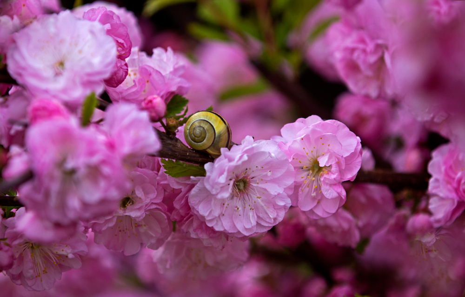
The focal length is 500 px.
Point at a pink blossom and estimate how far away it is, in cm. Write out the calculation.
Location: (71, 173)
Edge pixels: (32, 125), (105, 214)
Size in the image = √((105 - 32)² + (214 - 125)²) = 115 px
True size ≈ 3.4 cm
Depth = focal length × true size / size in the image = 500 × 3.4 / 115 = 14.8 cm
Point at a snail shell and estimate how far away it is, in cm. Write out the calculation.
Location: (207, 132)
Edge pixels: (185, 123), (230, 141)
Size in the image = √((230 - 185)² + (141 - 123)²) = 48 px
True size ≈ 1.7 cm
Depth = focal length × true size / size in the image = 500 × 1.7 / 48 = 17.7 cm
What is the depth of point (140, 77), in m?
0.192
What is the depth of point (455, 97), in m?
0.134
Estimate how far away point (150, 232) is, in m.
0.196
